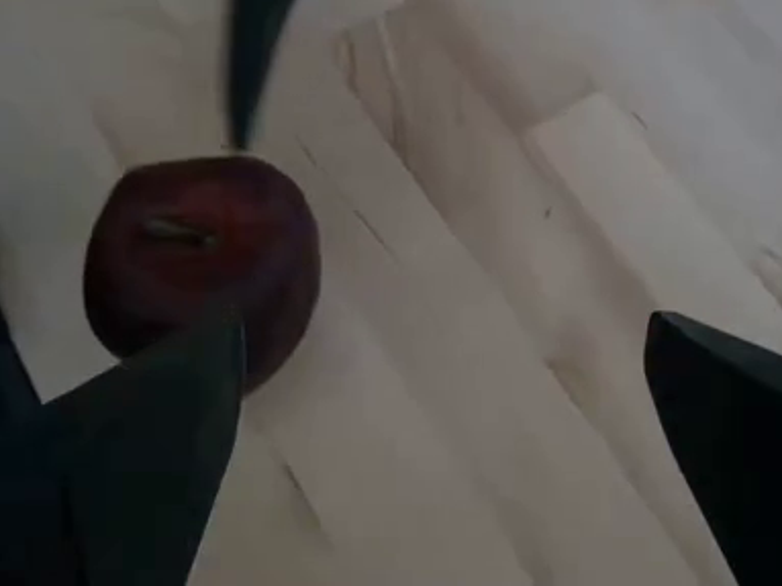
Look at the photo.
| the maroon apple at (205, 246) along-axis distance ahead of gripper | 5.6 cm |
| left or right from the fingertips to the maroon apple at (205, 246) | left |
